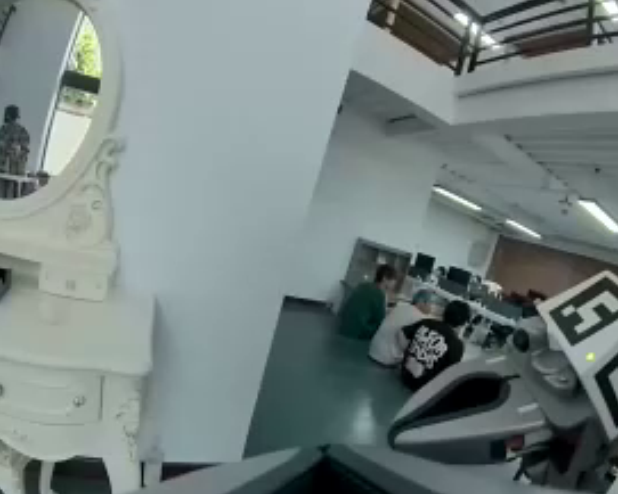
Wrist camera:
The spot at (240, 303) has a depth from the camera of 113.0 centimetres.
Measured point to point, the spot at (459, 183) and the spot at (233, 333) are 459.0 centimetres apart.
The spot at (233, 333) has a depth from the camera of 113.9 centimetres.
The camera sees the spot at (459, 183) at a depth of 480.9 centimetres.
